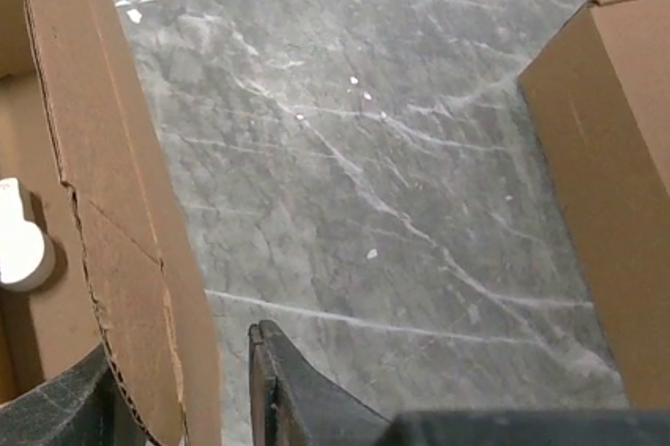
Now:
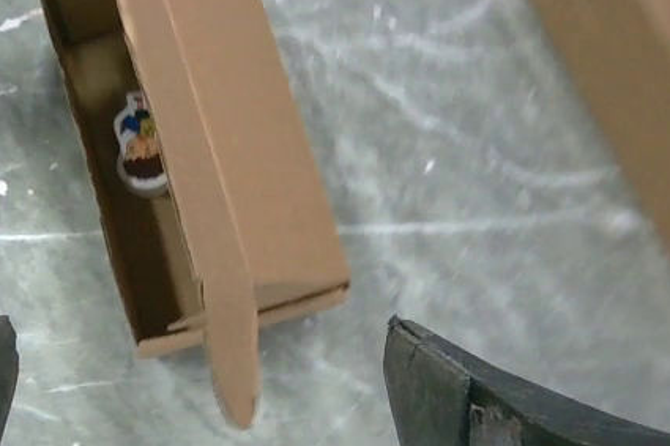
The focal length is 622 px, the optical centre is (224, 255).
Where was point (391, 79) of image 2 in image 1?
[350, 154]
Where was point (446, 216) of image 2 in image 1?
[378, 314]
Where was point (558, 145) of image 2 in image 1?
[526, 262]
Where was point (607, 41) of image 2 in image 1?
[593, 155]
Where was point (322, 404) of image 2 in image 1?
out of view
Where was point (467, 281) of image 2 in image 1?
[385, 391]
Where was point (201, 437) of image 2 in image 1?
out of view
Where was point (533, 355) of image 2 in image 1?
out of view
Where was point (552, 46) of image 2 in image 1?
[541, 153]
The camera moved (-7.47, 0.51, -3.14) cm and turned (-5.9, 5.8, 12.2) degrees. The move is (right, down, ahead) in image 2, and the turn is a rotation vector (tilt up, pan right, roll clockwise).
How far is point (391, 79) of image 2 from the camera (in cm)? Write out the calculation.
In image 1: (350, 154)
Lens distortion: small
With the camera's turn undone = (350, 154) rotated by (5.9, -5.8, -12.2) degrees = (257, 71)
Disparity in x = 257 - 391 = -134 px
Pixels from centre = 257 - 224 = 33 px
Depth = (focal length · move right - pixels from centre · move ahead) / disparity = (622 · (-7.47) - 33 · (-3.14)) / (-134) = (-4646.34 - (-103.62)) / (-134) = -4542.72 / (-134) = 33.9 cm
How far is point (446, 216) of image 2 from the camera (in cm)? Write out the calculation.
In image 1: (378, 314)
Lens distortion: small
With the camera's turn undone = (378, 314) rotated by (5.9, -5.8, -12.2) degrees = (315, 223)
Disparity in x = 315 - 446 = -131 px
Pixels from centre = 315 - 224 = 91 px
Depth = (focal length · move right - pixels from centre · move ahead) / disparity = (622 · (-7.47) - 91 · (-3.14)) / (-131) = (-4646.34 - (-285.74)) / (-131) = -4360.6 / (-131) = 33.3 cm
